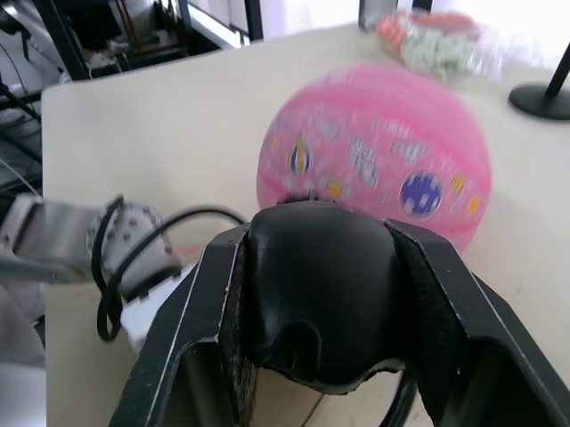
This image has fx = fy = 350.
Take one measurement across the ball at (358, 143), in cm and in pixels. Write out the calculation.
True size ≈ 16.0 cm
Opposite edges: (271, 124), (490, 172)
Size in the image = √((490 − 271)² + (172 − 124)²) = 224 px
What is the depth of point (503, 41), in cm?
52.0
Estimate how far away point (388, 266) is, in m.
0.073
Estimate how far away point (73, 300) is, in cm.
31.7
